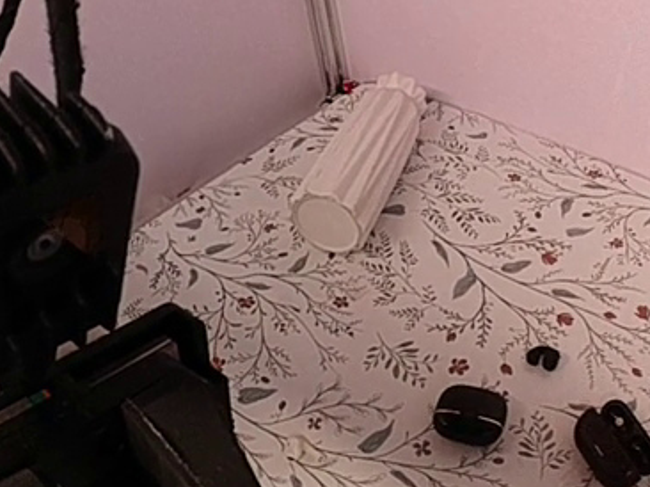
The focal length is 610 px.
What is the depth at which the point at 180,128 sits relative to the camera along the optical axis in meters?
0.752

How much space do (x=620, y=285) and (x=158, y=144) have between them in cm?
55.6

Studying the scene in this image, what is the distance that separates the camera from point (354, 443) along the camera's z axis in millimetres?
444

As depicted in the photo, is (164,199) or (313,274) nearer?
(313,274)

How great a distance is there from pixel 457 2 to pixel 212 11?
0.303m

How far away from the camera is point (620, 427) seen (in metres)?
0.405

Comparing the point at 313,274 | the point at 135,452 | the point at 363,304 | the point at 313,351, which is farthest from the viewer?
the point at 313,274

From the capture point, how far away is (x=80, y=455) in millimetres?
126

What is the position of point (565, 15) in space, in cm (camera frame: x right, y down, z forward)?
(26.0, -23.5, 57.7)

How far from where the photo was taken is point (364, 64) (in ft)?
2.778

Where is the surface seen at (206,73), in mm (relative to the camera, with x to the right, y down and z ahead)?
(-149, -218, 746)

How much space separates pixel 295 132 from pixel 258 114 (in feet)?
0.291

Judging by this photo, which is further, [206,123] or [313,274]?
[206,123]

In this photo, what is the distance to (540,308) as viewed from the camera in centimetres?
51.1

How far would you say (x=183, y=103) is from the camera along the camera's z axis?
73.9cm

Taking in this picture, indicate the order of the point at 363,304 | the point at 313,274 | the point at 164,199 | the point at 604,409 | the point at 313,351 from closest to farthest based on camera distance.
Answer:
the point at 604,409
the point at 313,351
the point at 363,304
the point at 313,274
the point at 164,199

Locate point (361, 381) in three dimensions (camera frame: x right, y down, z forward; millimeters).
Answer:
(31, 111, 485)

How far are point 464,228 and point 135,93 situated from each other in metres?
0.409

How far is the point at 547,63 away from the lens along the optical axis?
0.628m

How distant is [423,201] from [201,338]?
1.638ft

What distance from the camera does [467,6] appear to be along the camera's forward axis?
2.168 ft

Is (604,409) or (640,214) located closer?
(604,409)

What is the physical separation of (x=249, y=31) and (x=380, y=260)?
38.0 cm
